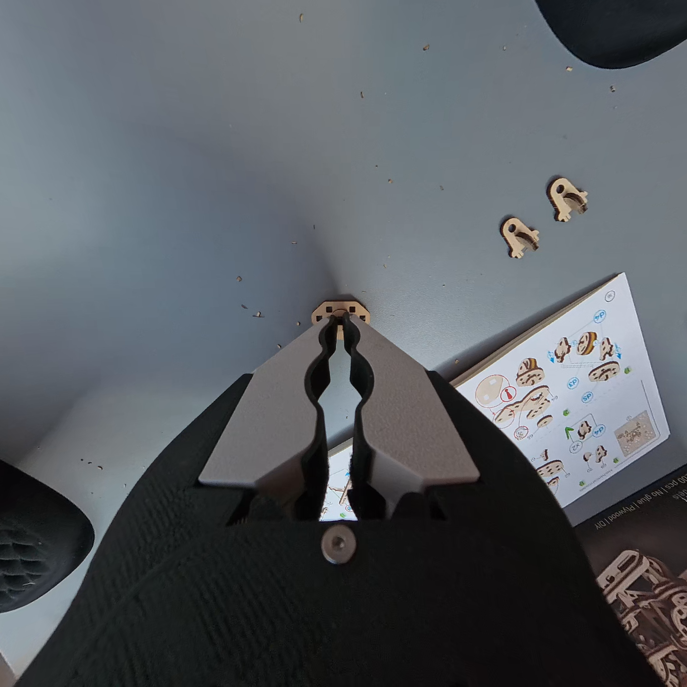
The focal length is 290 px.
### How far off is point x=564, y=414 from point x=300, y=610, in inches?
Approximately 8.2 inches.

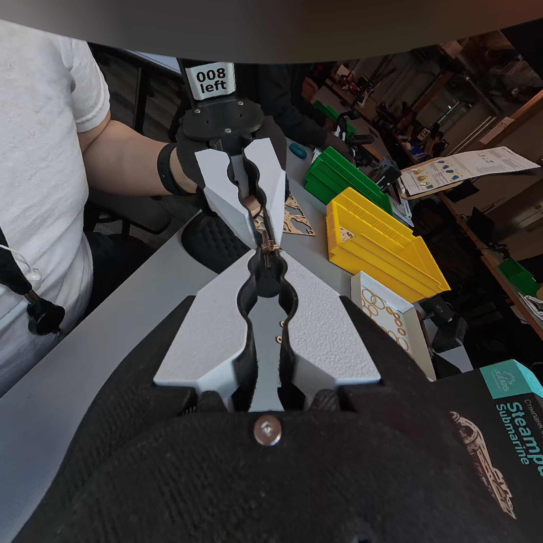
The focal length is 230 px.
### How far off is point x=57, y=466 from point x=35, y=119, in inches?
Approximately 10.5 inches.

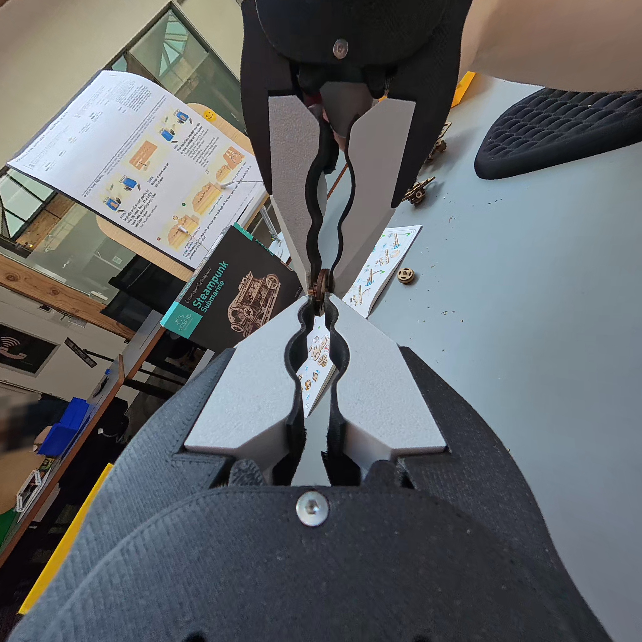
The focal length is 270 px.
### How far off is point x=127, y=224 from point x=117, y=302, in inches?
Approximately 81.3 inches.

